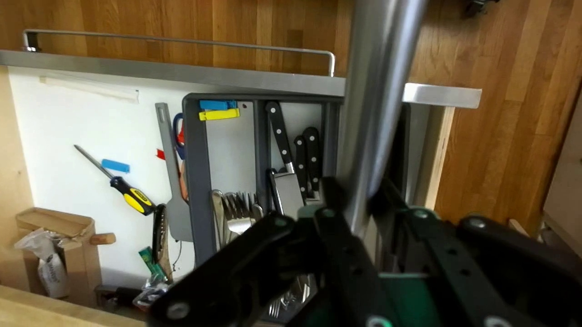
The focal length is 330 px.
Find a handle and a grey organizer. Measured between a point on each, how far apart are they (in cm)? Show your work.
Handle: pixel (382, 91), depth: about 12.2 cm
Grey organizer: pixel (197, 182), depth: about 56.4 cm
Difference in the image plane: about 20.2 cm
Depth difference = 56.4 - 12.2 = 44.2 cm
Straight-line distance = sqrt(difference in the image plane^2 + depth difference^2) = sqrt(20.2^2 + 44.2^2) = 48.6 cm
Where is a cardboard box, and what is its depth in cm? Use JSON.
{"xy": [82, 263], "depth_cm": 67.8}
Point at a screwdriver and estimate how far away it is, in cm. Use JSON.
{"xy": [132, 195], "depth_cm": 62.1}
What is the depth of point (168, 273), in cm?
68.1
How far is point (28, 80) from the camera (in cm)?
62.5
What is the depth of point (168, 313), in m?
0.08
